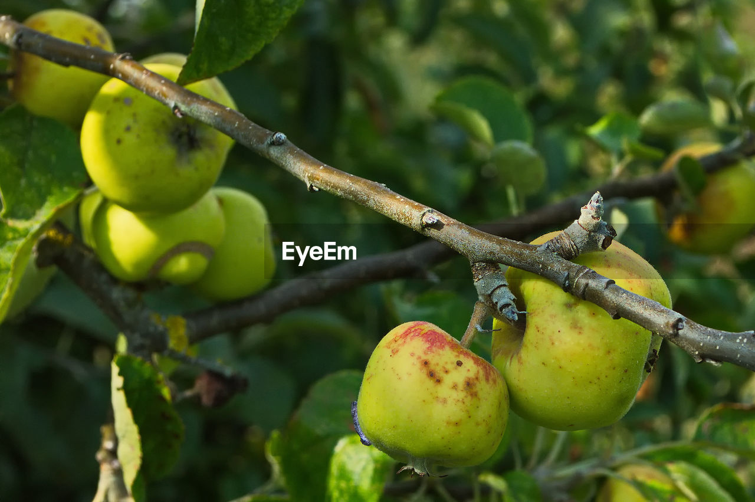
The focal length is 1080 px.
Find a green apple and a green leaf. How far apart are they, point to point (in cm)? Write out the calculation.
Green apple: at (577, 345), depth ≈ 41.1 cm
Green leaf: at (143, 420), depth ≈ 55.4 cm
Offset across the image ≈ 20.2 cm
Depth offset = 55.4 - 41.1 = 14.3 cm
Distance = √(offset across the image² + depth offset²) = √(20.2² + 14.3²) = 24.7 cm
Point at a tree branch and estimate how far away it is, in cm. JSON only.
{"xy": [401, 206], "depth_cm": 41.0}
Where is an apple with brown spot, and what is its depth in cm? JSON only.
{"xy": [430, 399], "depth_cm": 40.5}
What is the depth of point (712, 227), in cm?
72.6
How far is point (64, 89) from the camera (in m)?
0.55
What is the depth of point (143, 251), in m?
0.57
